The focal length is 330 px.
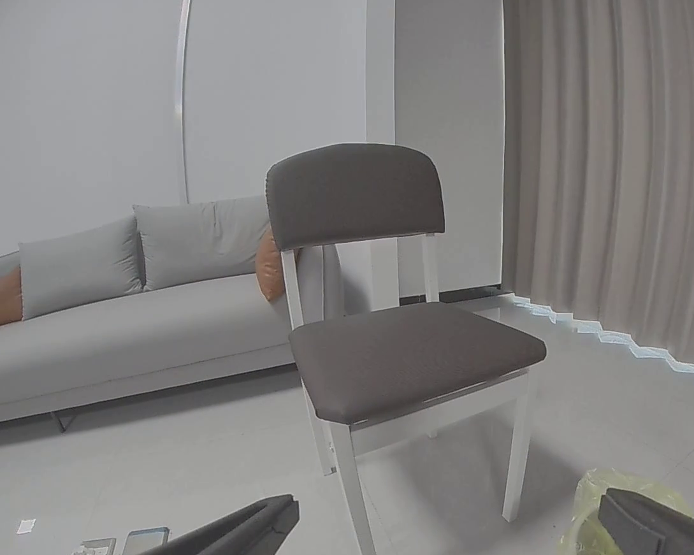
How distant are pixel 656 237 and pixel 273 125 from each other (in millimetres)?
2042

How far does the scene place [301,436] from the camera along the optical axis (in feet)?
3.268

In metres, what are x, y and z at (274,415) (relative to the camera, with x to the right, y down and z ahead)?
(-0.277, 0.480, 1.135)

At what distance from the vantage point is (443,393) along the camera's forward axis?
0.400 m

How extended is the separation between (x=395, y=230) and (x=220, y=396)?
1040 mm

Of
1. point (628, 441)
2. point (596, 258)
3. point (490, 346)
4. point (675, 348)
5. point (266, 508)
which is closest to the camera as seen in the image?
point (266, 508)

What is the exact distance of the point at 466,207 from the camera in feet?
7.085

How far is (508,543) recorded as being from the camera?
0.486 meters

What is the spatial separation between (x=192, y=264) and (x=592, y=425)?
1.765 meters

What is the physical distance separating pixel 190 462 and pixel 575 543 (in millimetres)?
1056

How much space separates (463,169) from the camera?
2113 millimetres

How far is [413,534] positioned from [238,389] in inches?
39.22

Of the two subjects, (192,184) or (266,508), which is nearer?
(266,508)

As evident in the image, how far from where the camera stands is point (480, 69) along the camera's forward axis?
2.031 metres

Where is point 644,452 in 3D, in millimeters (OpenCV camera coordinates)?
(827, 484, 595)

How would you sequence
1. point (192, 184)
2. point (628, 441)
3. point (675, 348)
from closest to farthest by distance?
1. point (628, 441)
2. point (675, 348)
3. point (192, 184)

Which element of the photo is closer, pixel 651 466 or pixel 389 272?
pixel 651 466

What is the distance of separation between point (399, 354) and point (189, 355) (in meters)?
0.935

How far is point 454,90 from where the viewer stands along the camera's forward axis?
2.017m

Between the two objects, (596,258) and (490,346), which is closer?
(490,346)

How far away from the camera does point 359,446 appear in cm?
40.2

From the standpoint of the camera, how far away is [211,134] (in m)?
1.776

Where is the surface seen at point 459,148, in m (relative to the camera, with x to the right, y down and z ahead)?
(0.708, -0.883, 2.086)
